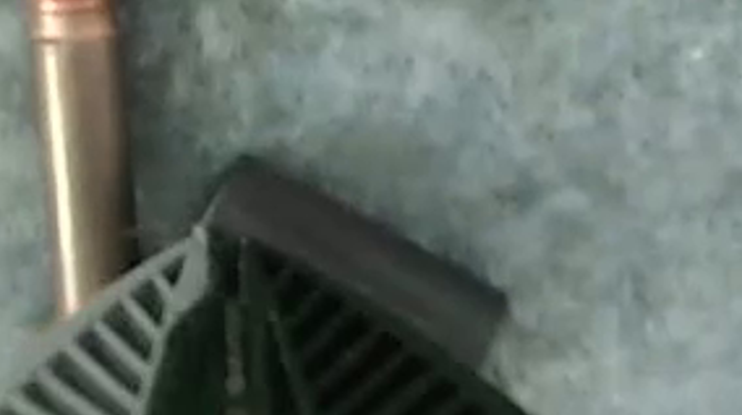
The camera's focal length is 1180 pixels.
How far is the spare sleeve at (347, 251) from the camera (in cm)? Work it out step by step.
True size ≈ 3.5 cm
Opposite edges: (220, 183), (497, 331)
Size in the image = √((497 - 220)² + (331 - 183)²) = 314 px
Distance from the camera = focal length · true size / size in the image = 1180 · 3.5 / 314 = 13.2 cm
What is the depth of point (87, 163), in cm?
12.6
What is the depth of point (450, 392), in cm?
10.3
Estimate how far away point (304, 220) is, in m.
0.128
